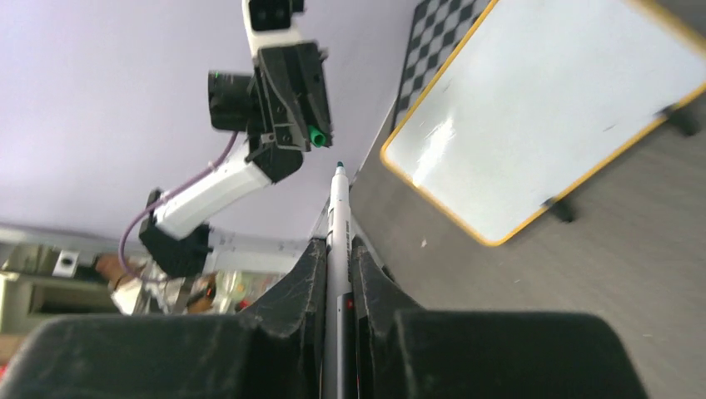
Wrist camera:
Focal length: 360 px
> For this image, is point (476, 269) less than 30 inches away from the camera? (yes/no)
yes
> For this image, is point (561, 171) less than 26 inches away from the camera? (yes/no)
yes
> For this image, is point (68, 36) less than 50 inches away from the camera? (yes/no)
yes
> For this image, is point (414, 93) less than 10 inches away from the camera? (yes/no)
no
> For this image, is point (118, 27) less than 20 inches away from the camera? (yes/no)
no
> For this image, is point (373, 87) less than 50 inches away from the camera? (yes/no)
yes
